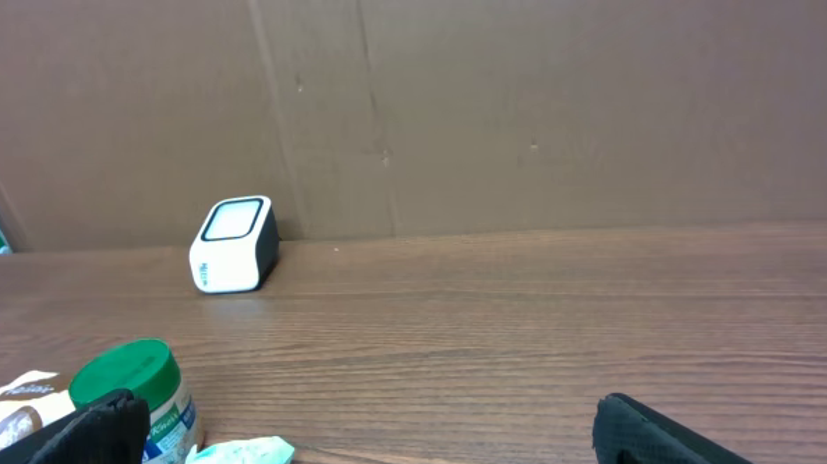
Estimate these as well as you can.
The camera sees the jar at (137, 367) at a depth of 12.3 inches.
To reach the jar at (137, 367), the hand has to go left.
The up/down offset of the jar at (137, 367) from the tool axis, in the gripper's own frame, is 5.2 inches down.
